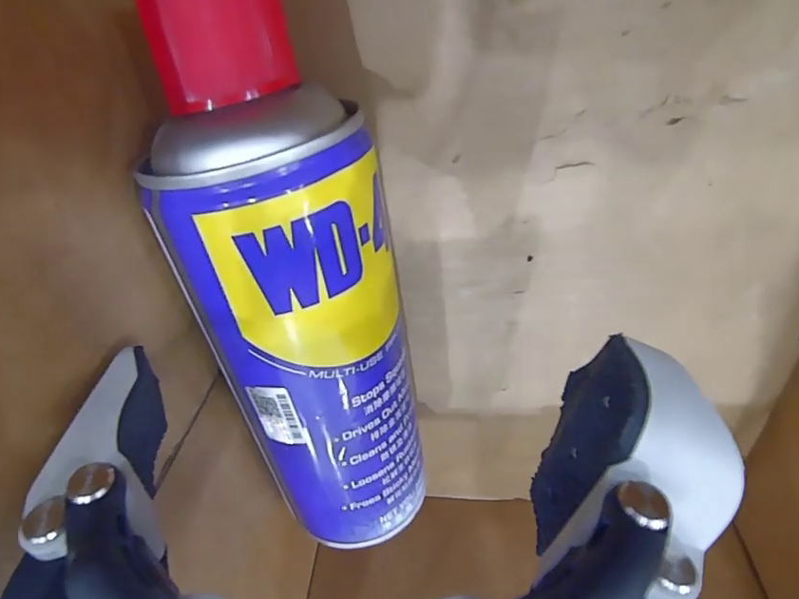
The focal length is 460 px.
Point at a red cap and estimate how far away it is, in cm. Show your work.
Pixel: (213, 16)
Edge pixels: (151, 52), (283, 13)
Span in the image = sqrt((283 - 151)**2 + (52 - 13)**2) = 138 px
Actual span ~ 3.1 cm
Depth = focal length * actual span / span in the image = 460 * 3.1 / 138 = 10.3 cm
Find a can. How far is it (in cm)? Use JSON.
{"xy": [264, 198], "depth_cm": 10.1}
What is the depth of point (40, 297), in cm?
9.8
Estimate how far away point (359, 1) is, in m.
0.125
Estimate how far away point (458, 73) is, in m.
0.132
